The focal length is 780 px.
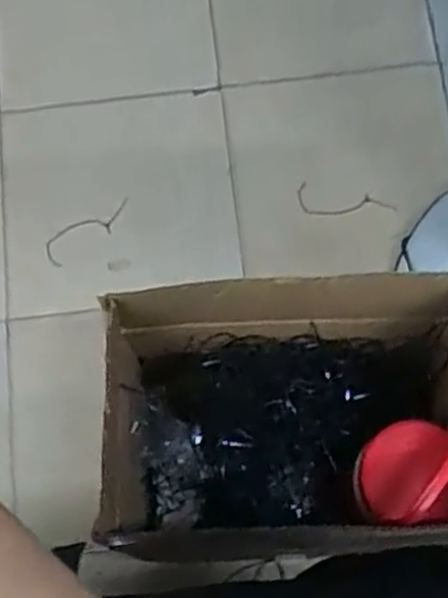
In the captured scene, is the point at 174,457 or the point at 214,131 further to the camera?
the point at 214,131

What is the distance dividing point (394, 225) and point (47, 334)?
0.615m

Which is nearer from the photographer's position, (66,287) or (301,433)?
(301,433)

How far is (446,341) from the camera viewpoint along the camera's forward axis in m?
1.032

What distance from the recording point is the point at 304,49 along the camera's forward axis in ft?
5.104

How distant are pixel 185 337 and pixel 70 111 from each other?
2.438ft

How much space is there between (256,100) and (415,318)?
22.99 inches

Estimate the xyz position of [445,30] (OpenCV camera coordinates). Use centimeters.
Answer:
(40.1, -47.7, 145.0)

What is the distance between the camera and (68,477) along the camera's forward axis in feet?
4.323

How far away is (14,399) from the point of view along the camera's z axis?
4.402 feet

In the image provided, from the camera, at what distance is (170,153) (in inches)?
68.27

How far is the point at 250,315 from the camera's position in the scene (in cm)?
101.6

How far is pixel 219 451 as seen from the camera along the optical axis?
1.065 meters

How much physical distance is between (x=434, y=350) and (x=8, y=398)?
2.451ft

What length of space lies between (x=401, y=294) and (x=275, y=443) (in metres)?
0.272

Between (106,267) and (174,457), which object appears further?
(106,267)

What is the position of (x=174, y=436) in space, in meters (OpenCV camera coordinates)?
(-0.069, 0.192, 1.072)

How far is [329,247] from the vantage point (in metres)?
1.348

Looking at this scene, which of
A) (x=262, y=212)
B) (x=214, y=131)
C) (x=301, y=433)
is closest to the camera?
(x=301, y=433)

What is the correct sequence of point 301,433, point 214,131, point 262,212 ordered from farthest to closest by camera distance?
point 214,131, point 262,212, point 301,433

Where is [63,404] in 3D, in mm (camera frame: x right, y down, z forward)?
(-268, 181, 1323)

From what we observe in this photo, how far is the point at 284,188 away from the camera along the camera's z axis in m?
1.378

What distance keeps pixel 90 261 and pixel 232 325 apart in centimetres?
44.6
